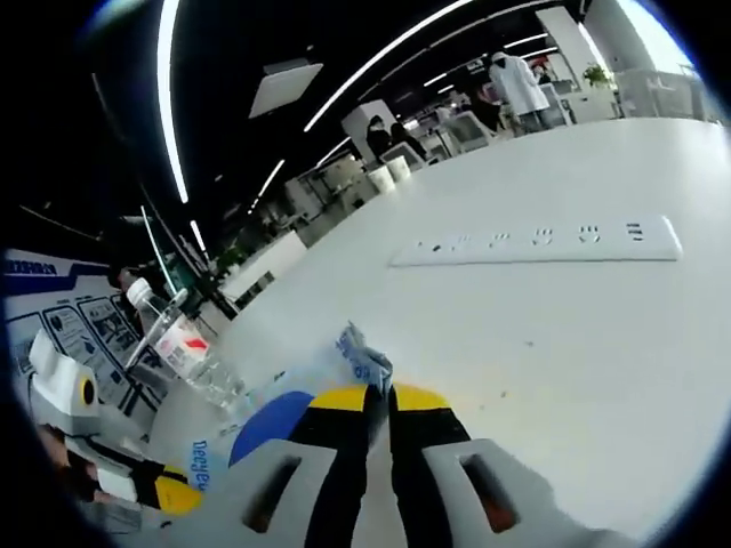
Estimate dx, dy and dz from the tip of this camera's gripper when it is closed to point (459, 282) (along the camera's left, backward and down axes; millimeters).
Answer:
(-57, -63, -52)

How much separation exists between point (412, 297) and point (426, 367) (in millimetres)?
80

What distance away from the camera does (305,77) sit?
2.25 m

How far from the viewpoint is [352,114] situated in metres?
4.15

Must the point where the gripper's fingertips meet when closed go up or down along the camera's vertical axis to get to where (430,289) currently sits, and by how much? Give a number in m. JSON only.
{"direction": "up", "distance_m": 0.046}

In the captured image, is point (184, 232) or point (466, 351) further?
point (184, 232)

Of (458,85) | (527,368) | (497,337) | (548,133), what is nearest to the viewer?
(527,368)

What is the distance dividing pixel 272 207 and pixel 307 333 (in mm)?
4892

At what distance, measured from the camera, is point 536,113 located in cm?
148.9

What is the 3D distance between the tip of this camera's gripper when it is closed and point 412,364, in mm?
24

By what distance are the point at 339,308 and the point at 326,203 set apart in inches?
189.08

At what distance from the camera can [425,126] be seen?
276.8cm

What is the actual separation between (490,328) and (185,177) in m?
4.47

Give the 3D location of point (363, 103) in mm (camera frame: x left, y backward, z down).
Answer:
(274, -4012, -3620)

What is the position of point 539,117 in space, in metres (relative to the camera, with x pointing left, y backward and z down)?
(-1.528, -1.488, -1.522)

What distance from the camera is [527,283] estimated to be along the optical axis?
144 mm

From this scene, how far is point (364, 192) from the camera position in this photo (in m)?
4.18

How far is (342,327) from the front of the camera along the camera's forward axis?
0.772 ft

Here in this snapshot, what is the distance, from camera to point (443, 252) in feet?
0.80

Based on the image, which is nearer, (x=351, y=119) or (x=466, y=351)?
(x=466, y=351)

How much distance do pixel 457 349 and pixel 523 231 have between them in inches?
5.31

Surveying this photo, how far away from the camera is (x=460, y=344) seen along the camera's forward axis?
140mm

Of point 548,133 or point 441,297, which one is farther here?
point 548,133

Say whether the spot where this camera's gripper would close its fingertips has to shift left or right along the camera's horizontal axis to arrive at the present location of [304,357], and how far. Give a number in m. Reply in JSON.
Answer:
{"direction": "left", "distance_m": 0.084}

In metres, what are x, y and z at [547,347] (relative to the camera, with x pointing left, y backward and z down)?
(-0.090, -0.100, 0.037)

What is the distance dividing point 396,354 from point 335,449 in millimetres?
110

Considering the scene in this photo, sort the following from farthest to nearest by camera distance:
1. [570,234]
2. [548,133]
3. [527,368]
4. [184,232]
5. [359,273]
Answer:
1. [184,232]
2. [548,133]
3. [359,273]
4. [570,234]
5. [527,368]
